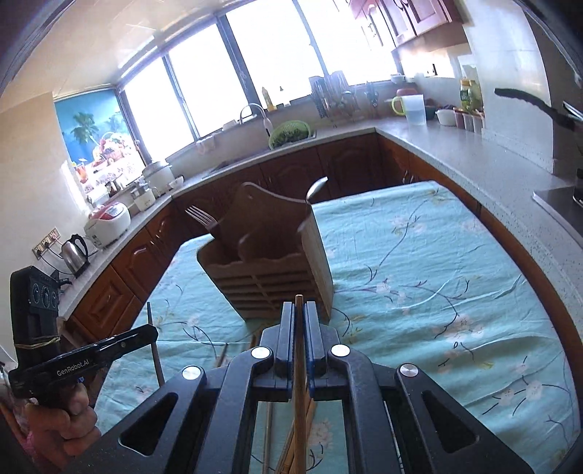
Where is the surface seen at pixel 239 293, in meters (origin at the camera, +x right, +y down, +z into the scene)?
(-0.077, 0.060, 0.298)

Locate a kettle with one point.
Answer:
(75, 253)

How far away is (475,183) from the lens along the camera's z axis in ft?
1.104

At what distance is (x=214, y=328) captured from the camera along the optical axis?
0.344 meters

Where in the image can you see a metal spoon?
(316, 188)

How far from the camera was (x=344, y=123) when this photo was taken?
1.361 meters

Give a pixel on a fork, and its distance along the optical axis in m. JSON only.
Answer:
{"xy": [202, 217], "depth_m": 0.300}

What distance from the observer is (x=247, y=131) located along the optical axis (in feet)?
5.302

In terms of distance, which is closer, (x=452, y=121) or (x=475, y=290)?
(x=475, y=290)

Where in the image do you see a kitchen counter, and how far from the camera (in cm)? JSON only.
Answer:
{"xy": [456, 146], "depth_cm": 52.4}

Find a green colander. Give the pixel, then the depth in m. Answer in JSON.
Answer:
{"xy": [290, 132], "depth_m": 1.394}

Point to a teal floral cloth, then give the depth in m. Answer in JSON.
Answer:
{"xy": [419, 274], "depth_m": 0.296}

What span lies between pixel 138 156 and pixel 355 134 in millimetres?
2168

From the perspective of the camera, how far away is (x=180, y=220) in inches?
58.37

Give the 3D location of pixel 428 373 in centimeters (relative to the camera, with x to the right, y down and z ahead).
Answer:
(14.2, 13.3, 18.4)

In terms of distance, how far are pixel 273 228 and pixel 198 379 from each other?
0.233 metres

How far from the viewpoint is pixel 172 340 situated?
34.7 cm

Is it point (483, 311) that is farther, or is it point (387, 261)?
point (387, 261)

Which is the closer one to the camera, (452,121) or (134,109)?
(452,121)

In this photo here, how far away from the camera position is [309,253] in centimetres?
23.9

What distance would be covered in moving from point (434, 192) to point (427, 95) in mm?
1368

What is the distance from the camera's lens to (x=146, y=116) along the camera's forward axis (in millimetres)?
1652

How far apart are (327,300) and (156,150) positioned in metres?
2.499
